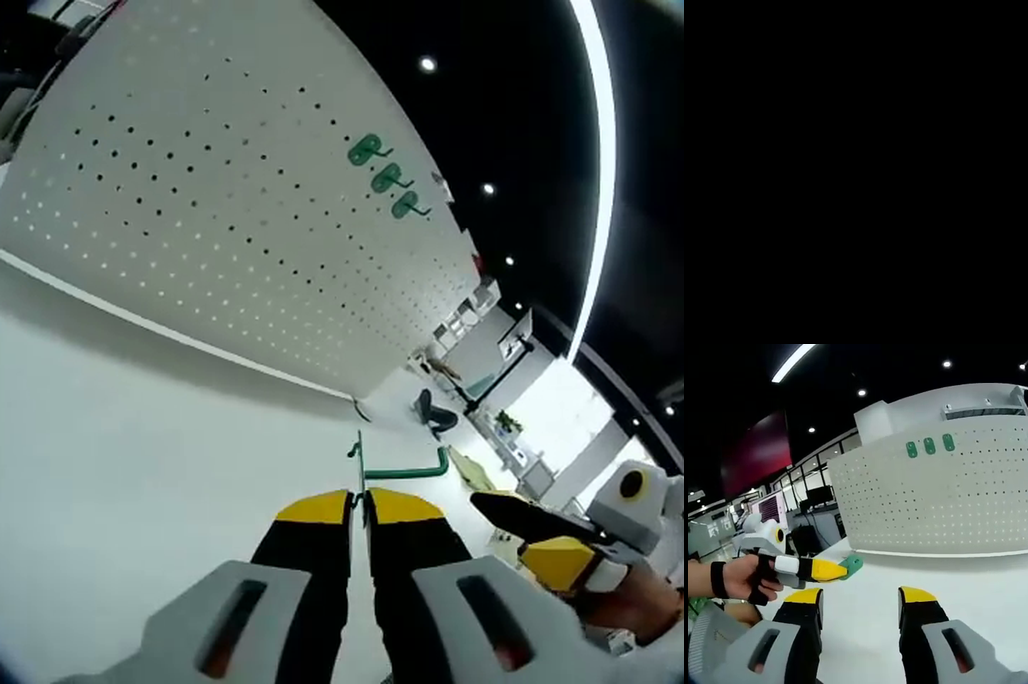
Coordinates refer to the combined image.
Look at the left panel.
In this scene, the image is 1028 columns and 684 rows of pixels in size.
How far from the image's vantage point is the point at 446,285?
52.8 cm

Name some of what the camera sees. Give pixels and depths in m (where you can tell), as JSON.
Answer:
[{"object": "green hook assembly", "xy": [402, 473]}, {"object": "white bench", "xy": [62, 426]}, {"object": "white perforated mounting plate", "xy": [196, 216], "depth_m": 0.259}]

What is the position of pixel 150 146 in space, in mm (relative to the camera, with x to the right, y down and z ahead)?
(-176, -177, 189)

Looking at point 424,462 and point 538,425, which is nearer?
point 424,462

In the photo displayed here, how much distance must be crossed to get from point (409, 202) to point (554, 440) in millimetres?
5845

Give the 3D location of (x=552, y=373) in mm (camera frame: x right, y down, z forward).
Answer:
(4001, 593, 4716)

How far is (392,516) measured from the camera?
0.256 ft

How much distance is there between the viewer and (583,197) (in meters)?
1.970

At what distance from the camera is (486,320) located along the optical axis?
221.00 inches

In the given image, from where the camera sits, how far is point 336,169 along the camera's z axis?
29.5 cm

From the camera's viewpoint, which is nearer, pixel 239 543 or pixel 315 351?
pixel 239 543

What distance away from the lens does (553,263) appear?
330.2 centimetres

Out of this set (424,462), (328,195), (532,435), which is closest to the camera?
(328,195)

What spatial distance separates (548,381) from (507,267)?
7.605ft

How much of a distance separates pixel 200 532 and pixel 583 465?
622.7 centimetres

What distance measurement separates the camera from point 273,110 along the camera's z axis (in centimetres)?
22.1

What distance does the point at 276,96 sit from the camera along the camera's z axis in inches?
8.33

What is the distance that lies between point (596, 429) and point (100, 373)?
637.7cm
